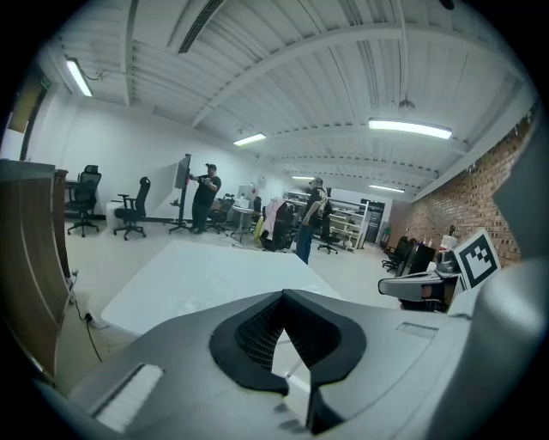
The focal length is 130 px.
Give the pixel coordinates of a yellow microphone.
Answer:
I can't answer that: there isn't a yellow microphone in the photo.
At which pixel can you see any table, and how far away, in m?
Answer:
[196, 275], 0.4 meters
Report the depth difference of the spot at [319, 253] with respect to the spot at [197, 274]. Roughly is fine.
Answer:
2.9 meters.
What depth does the camera see the spot at [371, 143] at? Roughly is fine.
Answer:
2.1 meters.
